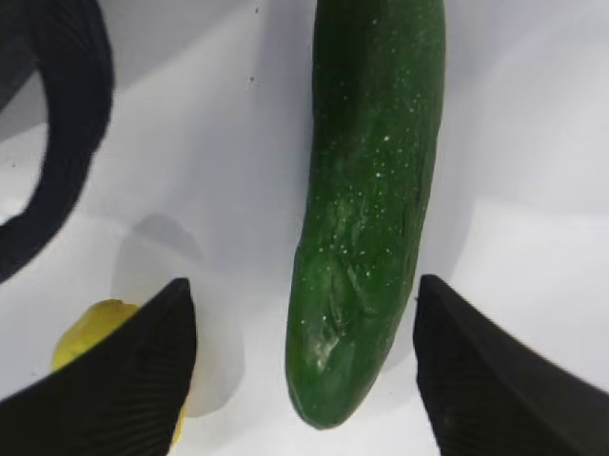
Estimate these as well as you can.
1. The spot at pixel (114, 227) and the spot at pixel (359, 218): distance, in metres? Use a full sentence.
Taking depth into account, the spot at pixel (114, 227) and the spot at pixel (359, 218) are 0.123 m apart.
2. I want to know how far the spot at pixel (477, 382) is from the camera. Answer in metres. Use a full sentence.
In this image, the depth of the spot at pixel (477, 382) is roughly 0.083 m.
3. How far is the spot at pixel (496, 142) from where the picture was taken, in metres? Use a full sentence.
The range from the camera to the spot at pixel (496, 142) is 0.171 m.
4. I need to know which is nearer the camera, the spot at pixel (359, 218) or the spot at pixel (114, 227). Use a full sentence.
From the camera's viewpoint, the closer of the spot at pixel (359, 218) and the spot at pixel (114, 227) is the spot at pixel (359, 218).
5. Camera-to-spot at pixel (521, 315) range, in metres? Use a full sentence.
The camera is separated from the spot at pixel (521, 315) by 0.173 m.
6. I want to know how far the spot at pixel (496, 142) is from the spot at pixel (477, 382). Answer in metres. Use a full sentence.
Going straight from the spot at pixel (496, 142) to the spot at pixel (477, 382) covers 0.112 m.
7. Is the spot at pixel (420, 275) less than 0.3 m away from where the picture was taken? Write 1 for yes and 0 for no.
1
